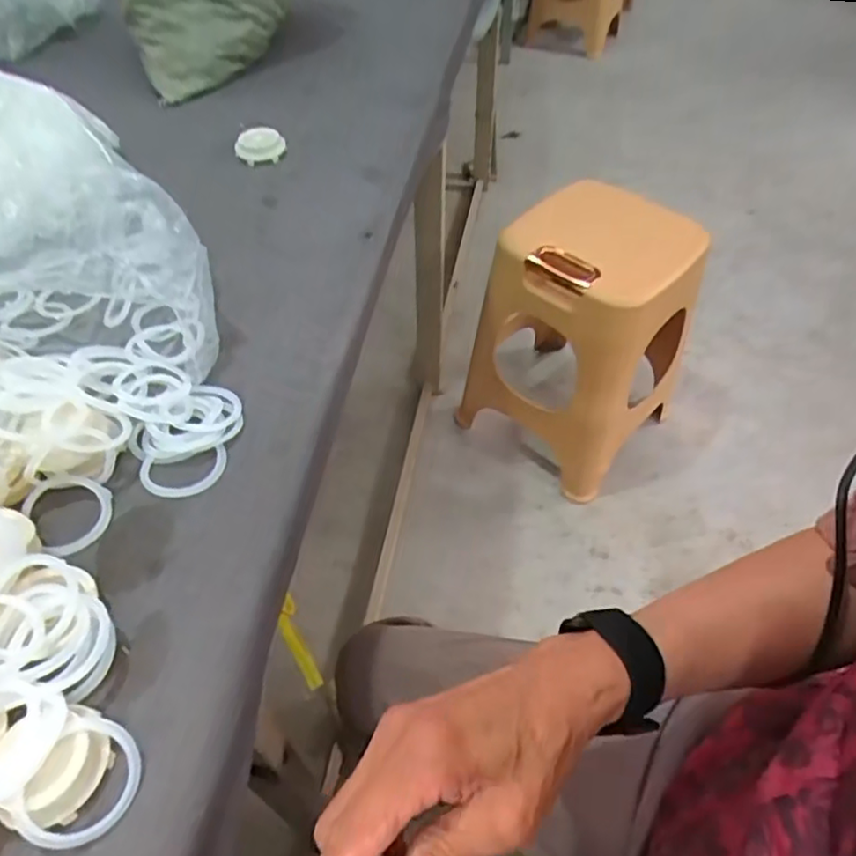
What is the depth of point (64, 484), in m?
0.431
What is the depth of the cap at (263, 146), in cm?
76.7
